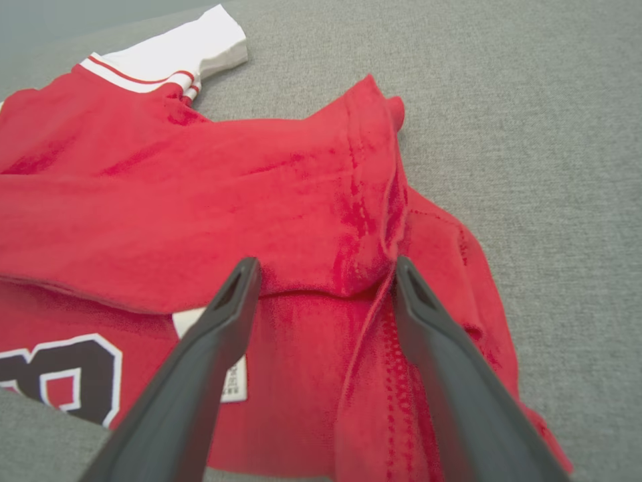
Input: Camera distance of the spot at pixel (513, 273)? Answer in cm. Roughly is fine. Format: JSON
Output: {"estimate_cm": 13}
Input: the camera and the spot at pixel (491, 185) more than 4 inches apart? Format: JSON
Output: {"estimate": true}
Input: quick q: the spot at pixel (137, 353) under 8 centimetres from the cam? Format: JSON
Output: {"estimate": false}
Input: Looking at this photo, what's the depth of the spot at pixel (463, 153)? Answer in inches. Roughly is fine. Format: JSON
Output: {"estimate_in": 6}
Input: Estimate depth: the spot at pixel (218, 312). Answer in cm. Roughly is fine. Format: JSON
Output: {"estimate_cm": 8}
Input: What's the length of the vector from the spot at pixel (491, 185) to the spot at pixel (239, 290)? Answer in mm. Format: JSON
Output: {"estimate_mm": 125}
